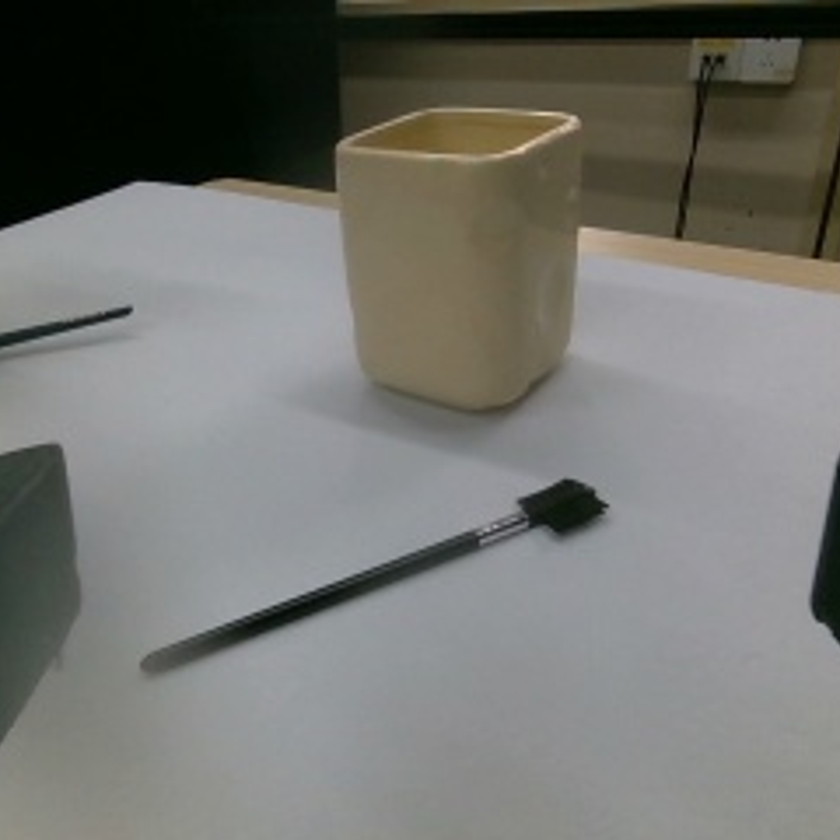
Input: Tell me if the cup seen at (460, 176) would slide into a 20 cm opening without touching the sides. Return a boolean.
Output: true
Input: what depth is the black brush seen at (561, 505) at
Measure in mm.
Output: 270 mm
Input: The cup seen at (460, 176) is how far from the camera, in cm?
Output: 27.2 cm
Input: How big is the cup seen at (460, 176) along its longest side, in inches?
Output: 5.4 in
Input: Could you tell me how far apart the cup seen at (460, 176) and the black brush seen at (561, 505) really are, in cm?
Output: 12.3 cm
